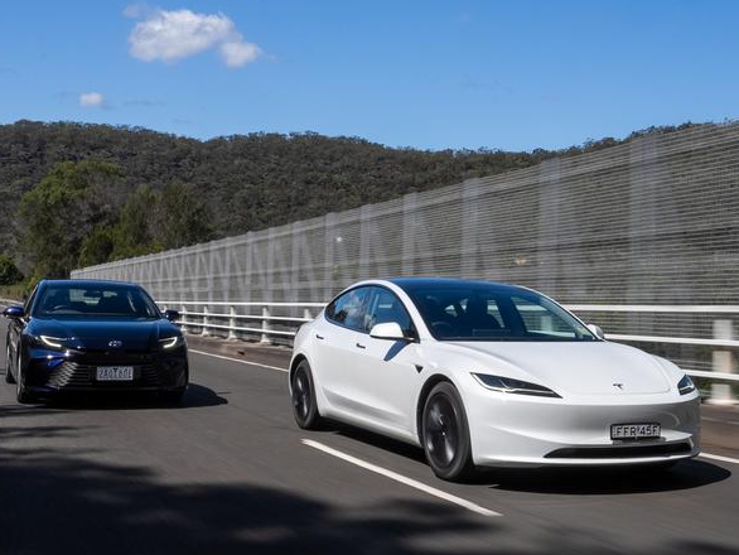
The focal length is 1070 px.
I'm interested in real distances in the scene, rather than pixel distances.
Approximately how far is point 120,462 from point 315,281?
1473cm

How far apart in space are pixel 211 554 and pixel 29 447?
4.14m

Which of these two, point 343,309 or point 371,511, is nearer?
point 371,511

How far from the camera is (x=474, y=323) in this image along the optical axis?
8.40 meters

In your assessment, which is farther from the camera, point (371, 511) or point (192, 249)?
point (192, 249)

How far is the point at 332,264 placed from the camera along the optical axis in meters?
22.3

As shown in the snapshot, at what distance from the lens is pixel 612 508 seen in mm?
6695

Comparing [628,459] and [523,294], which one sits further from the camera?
[523,294]

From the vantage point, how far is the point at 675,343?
460 inches

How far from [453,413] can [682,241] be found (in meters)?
5.91

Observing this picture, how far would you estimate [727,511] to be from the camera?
6.69 m

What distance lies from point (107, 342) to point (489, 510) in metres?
6.14

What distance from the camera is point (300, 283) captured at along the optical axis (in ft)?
78.4

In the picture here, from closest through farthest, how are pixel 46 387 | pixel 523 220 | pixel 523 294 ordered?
1. pixel 523 294
2. pixel 46 387
3. pixel 523 220

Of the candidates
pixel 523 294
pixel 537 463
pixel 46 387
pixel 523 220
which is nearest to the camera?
pixel 537 463

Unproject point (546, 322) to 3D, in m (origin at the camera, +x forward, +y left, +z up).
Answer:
(8.64, -1.43, -0.36)

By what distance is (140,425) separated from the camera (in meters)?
10.6

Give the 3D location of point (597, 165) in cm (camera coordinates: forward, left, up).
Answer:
(1415, -301, 148)

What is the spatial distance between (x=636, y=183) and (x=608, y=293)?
1.41 meters

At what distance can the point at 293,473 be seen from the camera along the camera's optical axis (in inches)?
312

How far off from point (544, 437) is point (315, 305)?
44.8 ft

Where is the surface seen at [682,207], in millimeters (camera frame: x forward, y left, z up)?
(12436, -3647, 814)

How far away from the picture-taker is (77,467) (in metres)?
8.12
